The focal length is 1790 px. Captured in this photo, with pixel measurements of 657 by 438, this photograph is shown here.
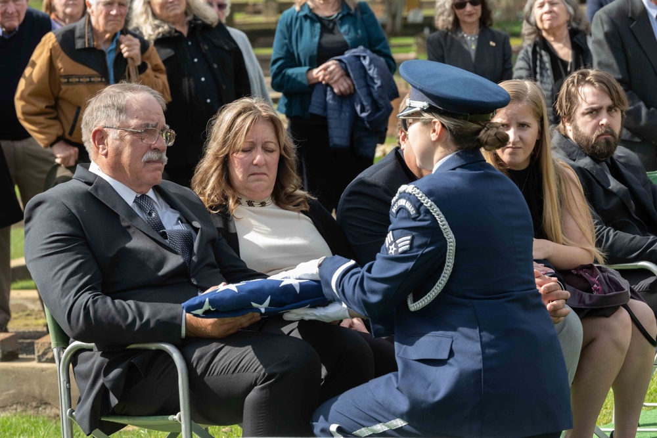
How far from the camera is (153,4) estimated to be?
11.4 meters

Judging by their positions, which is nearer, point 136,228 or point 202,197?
point 136,228

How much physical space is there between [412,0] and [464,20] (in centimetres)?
4040

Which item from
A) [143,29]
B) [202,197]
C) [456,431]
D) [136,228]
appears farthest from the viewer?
[143,29]

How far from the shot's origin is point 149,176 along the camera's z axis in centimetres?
677

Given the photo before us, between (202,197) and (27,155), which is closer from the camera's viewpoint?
(202,197)

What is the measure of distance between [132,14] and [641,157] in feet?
11.4

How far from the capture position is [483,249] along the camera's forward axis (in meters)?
5.05

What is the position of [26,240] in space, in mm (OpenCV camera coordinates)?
(-1079, 75, 6402)

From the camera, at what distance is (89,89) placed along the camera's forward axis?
10539 millimetres

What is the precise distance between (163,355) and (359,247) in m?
1.50

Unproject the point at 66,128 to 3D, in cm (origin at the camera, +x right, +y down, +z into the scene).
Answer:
(-155, -54, 1063)

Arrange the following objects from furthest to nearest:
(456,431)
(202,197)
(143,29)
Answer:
(143,29) → (202,197) → (456,431)

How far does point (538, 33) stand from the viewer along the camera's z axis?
1291 cm

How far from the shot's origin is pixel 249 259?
742 cm

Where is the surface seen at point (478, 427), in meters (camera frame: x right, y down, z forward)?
(0.42, 0.59, 5.04)

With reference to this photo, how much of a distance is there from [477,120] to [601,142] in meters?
3.62

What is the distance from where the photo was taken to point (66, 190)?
6430mm

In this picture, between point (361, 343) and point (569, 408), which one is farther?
point (361, 343)

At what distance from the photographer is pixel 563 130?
9156 mm

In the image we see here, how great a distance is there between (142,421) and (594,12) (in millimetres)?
8551

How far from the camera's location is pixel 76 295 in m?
5.99

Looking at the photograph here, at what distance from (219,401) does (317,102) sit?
573cm
